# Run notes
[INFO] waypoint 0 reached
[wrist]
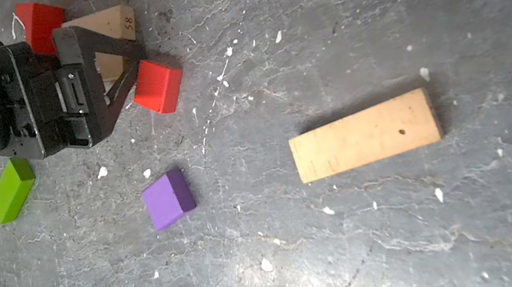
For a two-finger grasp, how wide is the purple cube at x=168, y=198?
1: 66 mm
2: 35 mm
2
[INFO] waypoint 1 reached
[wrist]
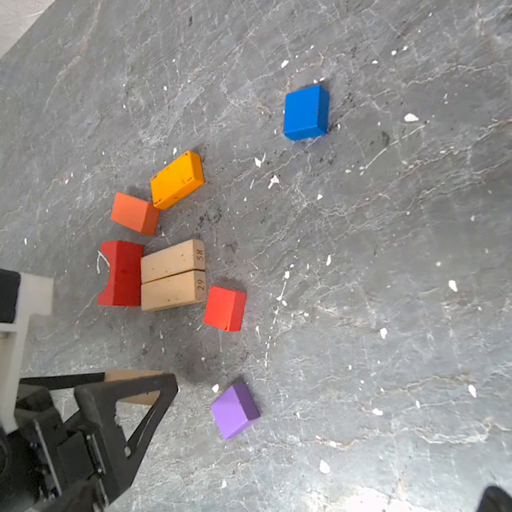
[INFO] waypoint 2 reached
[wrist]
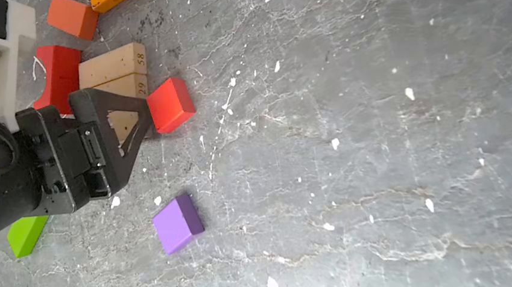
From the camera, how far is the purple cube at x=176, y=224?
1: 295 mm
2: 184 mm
1
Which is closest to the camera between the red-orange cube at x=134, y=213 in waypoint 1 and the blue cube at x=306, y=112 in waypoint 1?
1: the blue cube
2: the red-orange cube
1
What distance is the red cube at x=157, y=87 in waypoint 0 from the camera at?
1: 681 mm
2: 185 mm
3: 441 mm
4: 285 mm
4
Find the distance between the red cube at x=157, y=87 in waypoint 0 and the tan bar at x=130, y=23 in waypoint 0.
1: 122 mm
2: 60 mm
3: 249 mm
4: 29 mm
2
